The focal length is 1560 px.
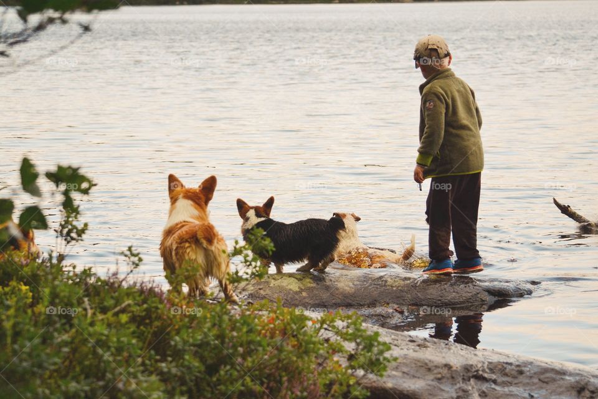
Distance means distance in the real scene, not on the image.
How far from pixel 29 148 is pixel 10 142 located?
1706 mm

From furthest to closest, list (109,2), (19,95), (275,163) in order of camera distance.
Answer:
1. (19,95)
2. (275,163)
3. (109,2)

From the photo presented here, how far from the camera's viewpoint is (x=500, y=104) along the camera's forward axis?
55125 mm

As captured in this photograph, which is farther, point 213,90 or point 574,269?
point 213,90

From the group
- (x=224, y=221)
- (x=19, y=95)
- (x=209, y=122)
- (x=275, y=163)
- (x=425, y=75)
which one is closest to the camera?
(x=425, y=75)

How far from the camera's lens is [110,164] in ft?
109

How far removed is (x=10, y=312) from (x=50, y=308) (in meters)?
1.13

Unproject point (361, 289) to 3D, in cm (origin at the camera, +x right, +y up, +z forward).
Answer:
(62, -90, 1556)

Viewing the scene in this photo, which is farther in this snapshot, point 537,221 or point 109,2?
point 537,221

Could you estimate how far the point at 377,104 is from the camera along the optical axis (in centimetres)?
5581

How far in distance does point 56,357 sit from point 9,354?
21 centimetres

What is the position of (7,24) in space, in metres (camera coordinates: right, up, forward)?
(-1.34, 0.80, 7.16)

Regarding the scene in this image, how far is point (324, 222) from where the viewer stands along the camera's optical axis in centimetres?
1577

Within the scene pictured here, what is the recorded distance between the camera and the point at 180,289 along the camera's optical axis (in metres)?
10.2

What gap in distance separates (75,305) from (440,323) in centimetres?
641

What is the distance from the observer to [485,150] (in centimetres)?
3762

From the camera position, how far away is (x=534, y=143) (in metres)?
38.9

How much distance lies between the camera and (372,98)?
5937 centimetres

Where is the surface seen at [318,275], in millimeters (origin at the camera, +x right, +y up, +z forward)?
(198, -772, 15789)

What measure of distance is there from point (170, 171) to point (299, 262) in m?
16.6

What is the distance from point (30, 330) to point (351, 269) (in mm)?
10055

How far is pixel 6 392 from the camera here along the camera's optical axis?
630cm
